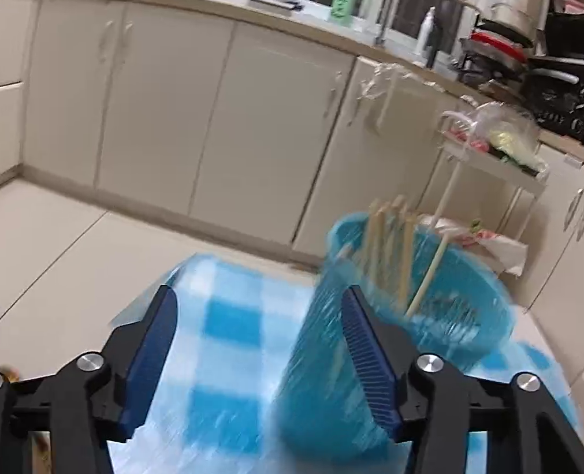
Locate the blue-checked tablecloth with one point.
(214, 347)
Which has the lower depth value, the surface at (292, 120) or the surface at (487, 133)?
the surface at (487, 133)
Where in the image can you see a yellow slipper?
not in frame
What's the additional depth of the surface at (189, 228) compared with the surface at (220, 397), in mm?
968 millimetres
